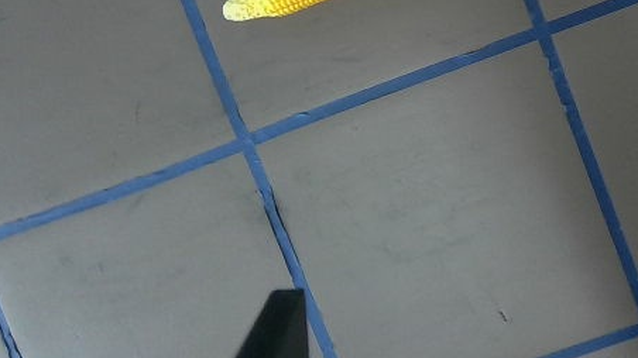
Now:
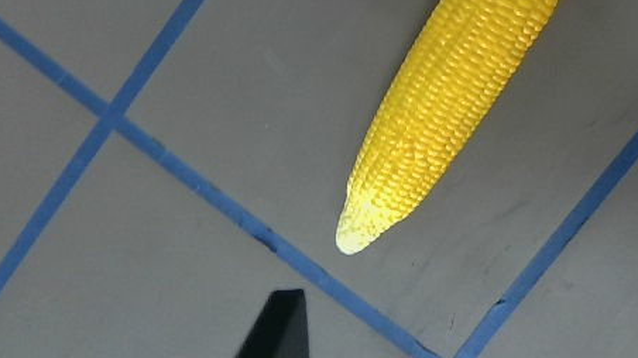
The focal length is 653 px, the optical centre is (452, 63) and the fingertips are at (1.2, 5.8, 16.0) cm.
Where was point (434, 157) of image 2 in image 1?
out of view
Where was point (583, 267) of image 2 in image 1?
[370, 122]
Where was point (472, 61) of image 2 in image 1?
out of view
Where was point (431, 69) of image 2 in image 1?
out of view
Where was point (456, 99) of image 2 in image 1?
out of view
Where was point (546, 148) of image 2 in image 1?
[391, 32]
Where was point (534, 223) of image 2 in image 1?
[355, 76]
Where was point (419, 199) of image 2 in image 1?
[291, 8]
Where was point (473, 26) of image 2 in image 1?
out of view
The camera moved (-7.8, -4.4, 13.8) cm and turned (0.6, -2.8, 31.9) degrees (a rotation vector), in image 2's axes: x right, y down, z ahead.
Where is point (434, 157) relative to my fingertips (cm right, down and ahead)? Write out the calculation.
In image 1: out of view, so can't triangulate
Depth ≈ 32.7 cm
Right of the camera = (x − centre x) × depth / focal length = (434 − 452) × 32.7 / 653 = -0.9 cm
Down from the camera = (y − centre y) × depth / focal length = (157 − 63) × 32.7 / 653 = 4.7 cm
From the fingertips = (right, down, depth) − fingertips = (-0.9, 4.7, 32.7) − (1.2, 5.8, 16.0) = (-2.1, -1.1, 16.7) cm
Between the fingers? no
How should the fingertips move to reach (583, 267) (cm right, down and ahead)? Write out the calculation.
In image 1: (370, 122)
Lens distortion: small
With the camera's turn undone = (370, 122) rotated by (-0.6, 2.8, -31.9) degrees = (446, 154)
Disparity in x = 446 − 583 = -137 px
Pixels from centre = 446 − 452 = -6 px
Depth = (focal length × move right − pixels from centre × move ahead) / disparity = (653 × (-7.8) − (-6) × 13.8) / (-137) = (-5093.4 − (-82.8)) / (-137) = -5010.6 / (-137) = 36.6 cm
Right of the camera = (x − centre x) × depth / focal length = (583 − 452) × 36.6 / 653 = 7.3 cm
Down from the camera = (y − centre y) × depth / focal length = (267 − 63) × 36.6 / 653 = 11.4 cm
From the fingertips = (right, down, depth) − fingertips = (7.3, 11.4, 36.6) − (1.2, 5.8, 16.0) = (6.1, 5.6, 20.6) cm
Between the fingers? no
